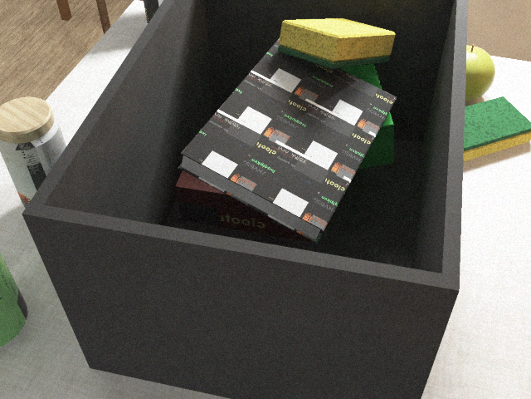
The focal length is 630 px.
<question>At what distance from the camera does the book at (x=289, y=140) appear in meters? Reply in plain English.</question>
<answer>The picture puts the book at (x=289, y=140) at a depth of 0.558 m.</answer>
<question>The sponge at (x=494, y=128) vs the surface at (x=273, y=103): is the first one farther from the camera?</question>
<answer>Yes</answer>
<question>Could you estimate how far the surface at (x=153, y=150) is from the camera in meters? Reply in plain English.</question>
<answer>The z-distance from the camera to the surface at (x=153, y=150) is 0.652 m.</answer>
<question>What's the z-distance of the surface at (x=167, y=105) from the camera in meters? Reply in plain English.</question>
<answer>The range from the camera to the surface at (x=167, y=105) is 0.671 m.</answer>
